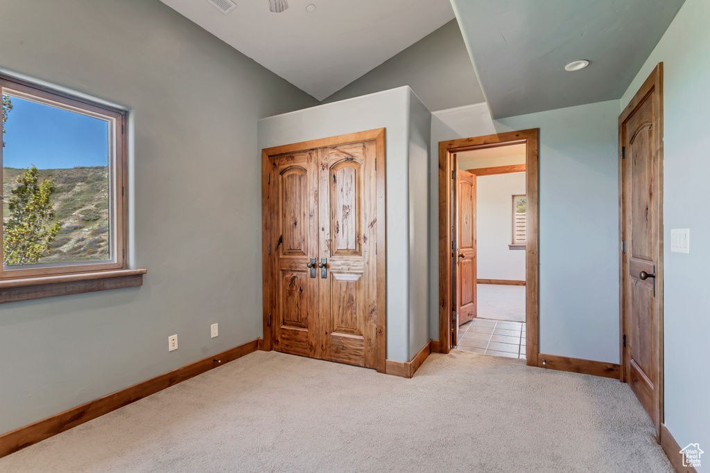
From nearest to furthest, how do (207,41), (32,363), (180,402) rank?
1. (32,363)
2. (180,402)
3. (207,41)

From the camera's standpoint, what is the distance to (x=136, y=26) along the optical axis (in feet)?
8.04

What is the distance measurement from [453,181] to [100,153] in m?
3.08

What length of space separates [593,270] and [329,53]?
319cm

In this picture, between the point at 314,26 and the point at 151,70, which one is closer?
the point at 151,70

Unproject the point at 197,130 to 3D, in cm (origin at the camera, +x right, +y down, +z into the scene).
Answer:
(-130, -88, 291)

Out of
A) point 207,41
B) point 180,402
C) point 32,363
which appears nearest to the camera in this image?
point 32,363

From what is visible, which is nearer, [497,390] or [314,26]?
[497,390]

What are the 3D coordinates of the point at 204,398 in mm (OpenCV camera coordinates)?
(-1065, 1146, 2471)

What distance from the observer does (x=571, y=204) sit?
2908 mm

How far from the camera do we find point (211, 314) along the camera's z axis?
303 cm

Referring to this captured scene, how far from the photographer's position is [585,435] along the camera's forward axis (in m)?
2.00

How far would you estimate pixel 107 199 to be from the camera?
2375 millimetres

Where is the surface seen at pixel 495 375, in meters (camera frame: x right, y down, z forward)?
(1.15, 1.14, 2.87)

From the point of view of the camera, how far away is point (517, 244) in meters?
8.01

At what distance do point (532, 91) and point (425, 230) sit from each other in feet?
4.55

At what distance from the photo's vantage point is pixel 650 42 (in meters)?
1.94

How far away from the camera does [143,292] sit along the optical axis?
2.49 m

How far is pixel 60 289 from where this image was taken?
204 cm

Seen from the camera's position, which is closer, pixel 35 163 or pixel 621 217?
pixel 35 163

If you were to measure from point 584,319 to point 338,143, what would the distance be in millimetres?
2545

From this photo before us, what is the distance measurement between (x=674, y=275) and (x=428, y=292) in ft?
6.17

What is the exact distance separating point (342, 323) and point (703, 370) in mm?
2290
